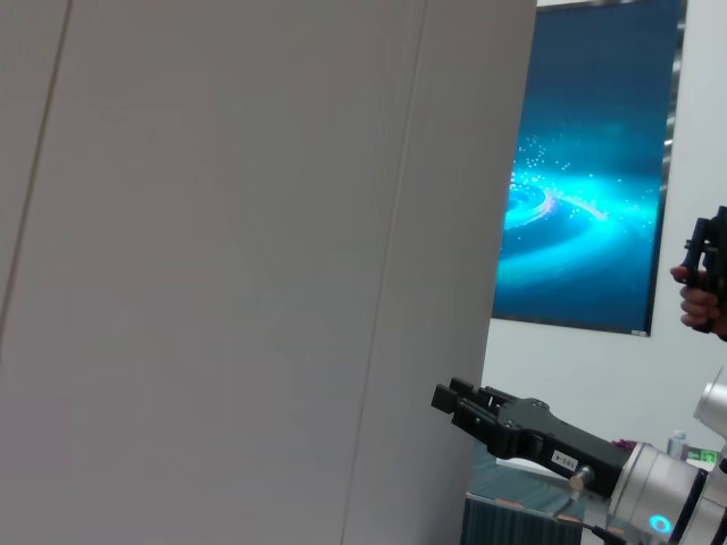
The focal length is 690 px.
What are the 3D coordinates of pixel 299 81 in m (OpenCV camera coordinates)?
(-0.046, -0.160, 0.571)

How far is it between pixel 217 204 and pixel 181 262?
0.053 metres

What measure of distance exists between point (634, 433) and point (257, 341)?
446.8 centimetres

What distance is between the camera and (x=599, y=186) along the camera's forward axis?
4.549 metres

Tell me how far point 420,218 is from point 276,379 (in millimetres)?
305

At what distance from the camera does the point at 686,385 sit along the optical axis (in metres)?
4.419

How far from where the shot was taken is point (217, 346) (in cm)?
51.6

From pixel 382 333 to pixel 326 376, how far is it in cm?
11.2

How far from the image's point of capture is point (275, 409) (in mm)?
582

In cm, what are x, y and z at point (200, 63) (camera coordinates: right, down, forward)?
(-10.5, -14.4, 47.0)

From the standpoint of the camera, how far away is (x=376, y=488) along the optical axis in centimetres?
75.2

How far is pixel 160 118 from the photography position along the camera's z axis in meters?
0.445

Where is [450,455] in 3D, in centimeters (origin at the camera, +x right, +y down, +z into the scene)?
(13.2, 25.3, 97.1)

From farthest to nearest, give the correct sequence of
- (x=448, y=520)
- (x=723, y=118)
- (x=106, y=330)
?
1. (x=723, y=118)
2. (x=448, y=520)
3. (x=106, y=330)

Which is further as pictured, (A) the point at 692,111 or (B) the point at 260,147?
(A) the point at 692,111

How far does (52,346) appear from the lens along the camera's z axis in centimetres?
39.7

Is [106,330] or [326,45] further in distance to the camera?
[326,45]

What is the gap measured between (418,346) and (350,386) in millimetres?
162

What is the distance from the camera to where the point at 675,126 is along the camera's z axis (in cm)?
436.8

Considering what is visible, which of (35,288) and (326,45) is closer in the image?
(35,288)

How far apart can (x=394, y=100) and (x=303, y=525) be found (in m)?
0.427

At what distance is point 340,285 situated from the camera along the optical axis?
65.4 cm

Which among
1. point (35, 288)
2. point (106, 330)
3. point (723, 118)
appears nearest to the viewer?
point (35, 288)
